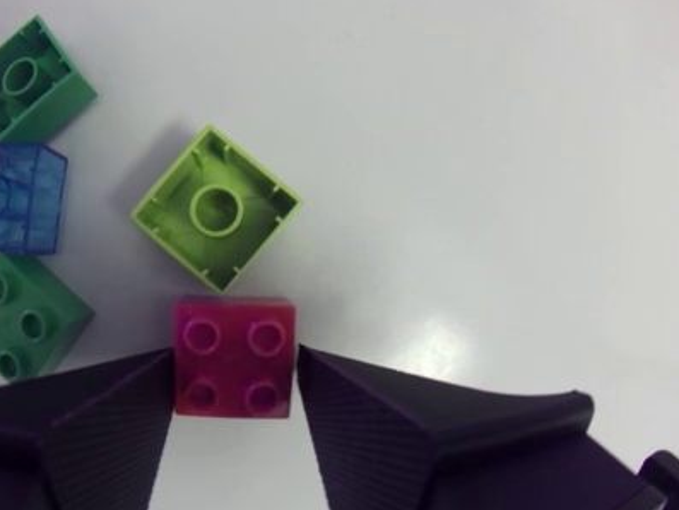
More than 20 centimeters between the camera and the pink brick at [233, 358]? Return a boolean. false
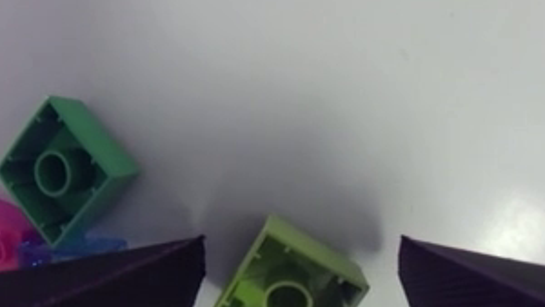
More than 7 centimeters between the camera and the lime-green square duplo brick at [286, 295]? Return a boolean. true
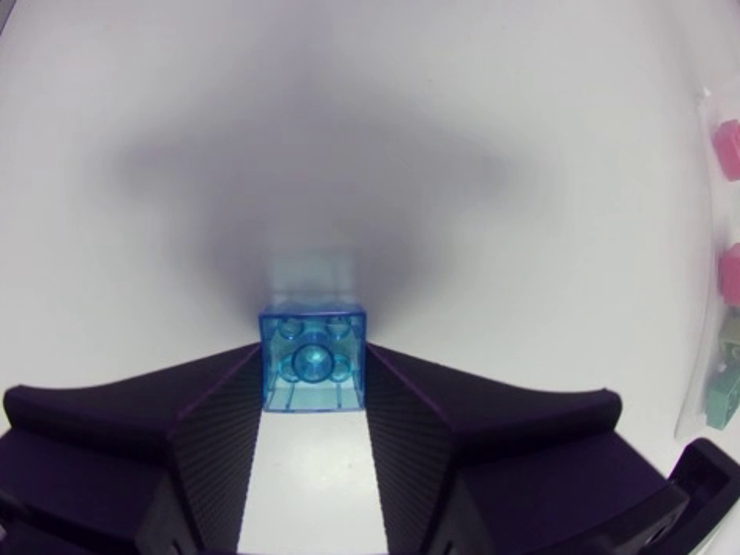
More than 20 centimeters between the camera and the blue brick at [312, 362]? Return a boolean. false
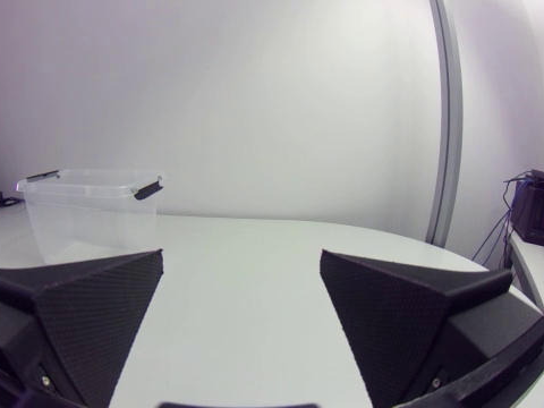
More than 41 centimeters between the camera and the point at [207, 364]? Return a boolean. false
